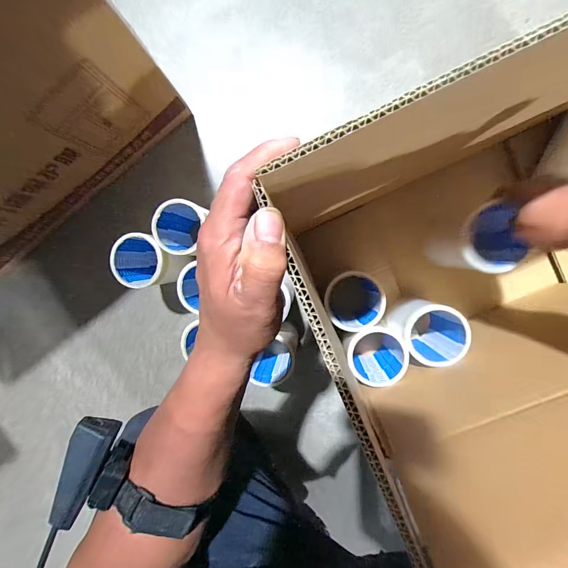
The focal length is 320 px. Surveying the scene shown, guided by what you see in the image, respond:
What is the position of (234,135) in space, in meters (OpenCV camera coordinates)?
(-0.101, -0.304, 0.650)

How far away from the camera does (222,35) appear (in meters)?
0.638

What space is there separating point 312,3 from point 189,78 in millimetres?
284

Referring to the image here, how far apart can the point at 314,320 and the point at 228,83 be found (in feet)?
2.086

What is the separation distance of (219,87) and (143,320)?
502 mm

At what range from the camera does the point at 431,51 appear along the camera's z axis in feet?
1.925

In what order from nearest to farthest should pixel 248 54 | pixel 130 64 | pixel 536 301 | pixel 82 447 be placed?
pixel 82 447 < pixel 130 64 < pixel 536 301 < pixel 248 54

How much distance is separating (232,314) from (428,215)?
0.532 meters

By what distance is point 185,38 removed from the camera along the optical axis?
0.641 m

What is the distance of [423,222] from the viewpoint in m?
0.603

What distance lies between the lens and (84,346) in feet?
2.227

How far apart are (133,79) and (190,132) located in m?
0.140

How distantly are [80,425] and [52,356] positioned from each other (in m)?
0.570

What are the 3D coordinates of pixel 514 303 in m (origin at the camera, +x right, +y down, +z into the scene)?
(0.441, 0.037, 0.605)

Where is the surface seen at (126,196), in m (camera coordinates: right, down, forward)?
(-0.322, -0.179, 0.648)

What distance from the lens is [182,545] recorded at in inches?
9.92

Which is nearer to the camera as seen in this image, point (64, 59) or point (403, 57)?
point (64, 59)

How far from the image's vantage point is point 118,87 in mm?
494

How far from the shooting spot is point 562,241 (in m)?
0.307

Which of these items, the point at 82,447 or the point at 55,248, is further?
the point at 55,248

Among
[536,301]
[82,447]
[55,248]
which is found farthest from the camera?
[55,248]

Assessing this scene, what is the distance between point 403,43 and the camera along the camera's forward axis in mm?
598
